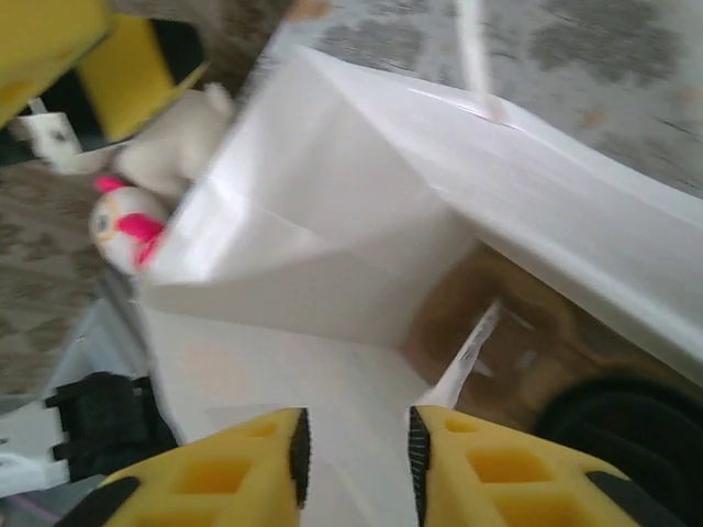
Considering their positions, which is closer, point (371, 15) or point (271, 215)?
point (271, 215)

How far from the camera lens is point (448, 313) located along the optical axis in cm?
33.5

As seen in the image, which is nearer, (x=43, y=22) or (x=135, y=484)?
(x=135, y=484)

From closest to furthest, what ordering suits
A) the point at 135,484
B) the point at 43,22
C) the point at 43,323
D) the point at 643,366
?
1. the point at 135,484
2. the point at 43,22
3. the point at 643,366
4. the point at 43,323

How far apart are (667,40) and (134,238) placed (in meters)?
0.547

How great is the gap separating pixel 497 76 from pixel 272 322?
0.323 meters

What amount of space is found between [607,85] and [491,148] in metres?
0.293

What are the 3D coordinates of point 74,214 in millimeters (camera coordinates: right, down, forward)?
(-392, -68, 593)

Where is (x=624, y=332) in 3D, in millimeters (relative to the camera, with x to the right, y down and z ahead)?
(166, 43, 262)

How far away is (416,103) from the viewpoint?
0.438 ft

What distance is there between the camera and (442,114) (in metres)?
0.128

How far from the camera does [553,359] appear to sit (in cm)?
30.8

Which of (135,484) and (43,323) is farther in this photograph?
(43,323)

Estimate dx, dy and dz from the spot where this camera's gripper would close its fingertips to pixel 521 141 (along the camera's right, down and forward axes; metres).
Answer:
(0.042, -0.067, 0.018)

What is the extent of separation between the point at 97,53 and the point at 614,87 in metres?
0.361

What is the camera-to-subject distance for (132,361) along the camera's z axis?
0.577 meters

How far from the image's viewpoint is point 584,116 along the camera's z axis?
348mm

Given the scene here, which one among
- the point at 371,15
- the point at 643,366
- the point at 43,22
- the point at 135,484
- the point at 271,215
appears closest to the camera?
the point at 135,484

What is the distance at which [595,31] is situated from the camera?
35.9cm

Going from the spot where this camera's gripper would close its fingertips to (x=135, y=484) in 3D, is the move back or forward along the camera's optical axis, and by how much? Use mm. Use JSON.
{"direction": "back", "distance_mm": 33}

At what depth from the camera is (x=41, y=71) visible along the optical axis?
89 mm

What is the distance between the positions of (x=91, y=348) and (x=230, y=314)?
56.7 centimetres

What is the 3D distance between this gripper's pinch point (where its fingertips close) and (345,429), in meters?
0.109

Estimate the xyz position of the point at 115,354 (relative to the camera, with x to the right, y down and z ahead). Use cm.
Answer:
(-33.8, 12.9, 60.2)

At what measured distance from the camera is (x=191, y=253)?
0.544 ft

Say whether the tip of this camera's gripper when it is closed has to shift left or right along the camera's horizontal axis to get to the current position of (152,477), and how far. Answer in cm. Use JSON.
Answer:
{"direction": "left", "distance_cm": 3.1}

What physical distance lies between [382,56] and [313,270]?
0.354 meters
